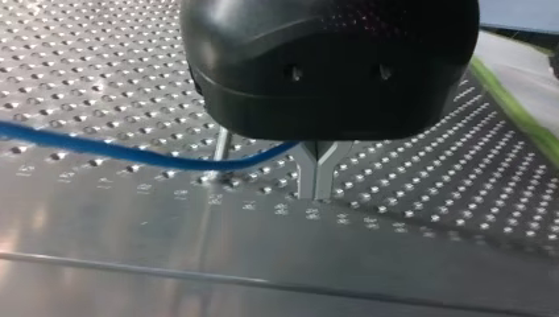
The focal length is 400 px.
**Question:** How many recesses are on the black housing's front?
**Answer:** There are two recesses on its front.

**Question:** Which sits in front relative to the camera, the spot at column 131, row 89 or the thin post seen at column 223, row 143?
**Answer:** The thin post seen at column 223, row 143, I think.

**Question:** Is the distance from the camera to the spot at column 299, row 217 greater than the distance to the spot at column 517, row 156? Answer yes or no.
**Answer:** no

**Question:** I need to know: is the spot at column 529, row 131 nearer the camera than the spot at column 103, row 254 is? Answer yes or no.
**Answer:** no

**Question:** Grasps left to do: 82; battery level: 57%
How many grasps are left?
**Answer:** There are 82 grasps left to do.

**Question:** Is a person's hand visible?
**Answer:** No

**Question:** How far is the thin post seen at column 223, row 143 located from the spot at column 82, row 32? Round it.
**Answer:** roughly 20 centimeters

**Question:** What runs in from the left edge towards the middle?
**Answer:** It is a blue cable or hose.

